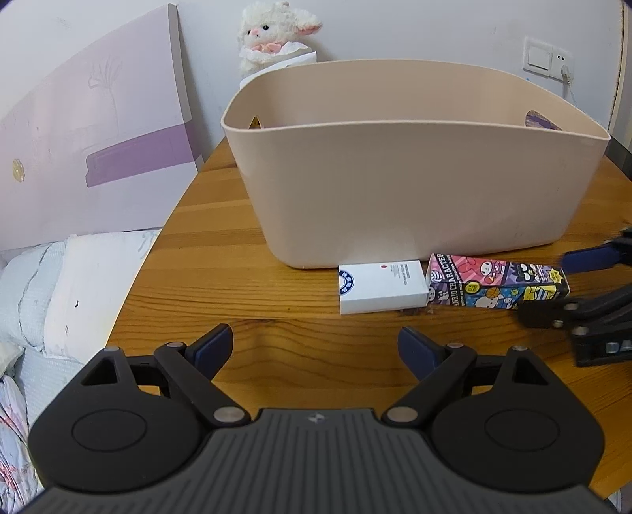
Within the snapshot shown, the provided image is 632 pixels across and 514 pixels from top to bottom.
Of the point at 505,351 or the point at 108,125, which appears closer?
the point at 505,351

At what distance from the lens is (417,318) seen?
187 mm

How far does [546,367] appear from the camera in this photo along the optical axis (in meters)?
0.069

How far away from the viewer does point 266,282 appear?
22.5cm

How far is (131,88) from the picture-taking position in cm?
48.4

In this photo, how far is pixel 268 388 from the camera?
166mm

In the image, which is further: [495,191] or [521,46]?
[521,46]

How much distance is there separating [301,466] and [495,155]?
6.36 inches

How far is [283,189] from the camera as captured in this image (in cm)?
15.9

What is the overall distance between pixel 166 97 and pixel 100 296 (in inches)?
20.19

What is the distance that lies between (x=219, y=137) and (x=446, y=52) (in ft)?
1.868

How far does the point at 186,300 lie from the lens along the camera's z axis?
22.0 cm

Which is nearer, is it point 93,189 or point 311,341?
point 311,341

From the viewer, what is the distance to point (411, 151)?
0.440 ft

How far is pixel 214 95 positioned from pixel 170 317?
0.576m

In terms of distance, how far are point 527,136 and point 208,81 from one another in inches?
26.03

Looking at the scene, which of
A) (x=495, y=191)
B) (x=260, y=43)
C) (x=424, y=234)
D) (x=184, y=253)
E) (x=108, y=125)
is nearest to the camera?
(x=495, y=191)

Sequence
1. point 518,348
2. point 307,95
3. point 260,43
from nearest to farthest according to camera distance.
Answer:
point 518,348
point 307,95
point 260,43

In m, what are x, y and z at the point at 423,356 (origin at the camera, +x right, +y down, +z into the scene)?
(0.043, 0.039, 0.110)

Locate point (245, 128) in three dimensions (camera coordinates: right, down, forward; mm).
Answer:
(-53, -97, 202)

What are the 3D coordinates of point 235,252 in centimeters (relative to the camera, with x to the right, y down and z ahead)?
(-7.1, -0.6, 25.2)

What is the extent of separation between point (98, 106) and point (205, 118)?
294 millimetres

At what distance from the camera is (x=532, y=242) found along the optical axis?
7.63 inches
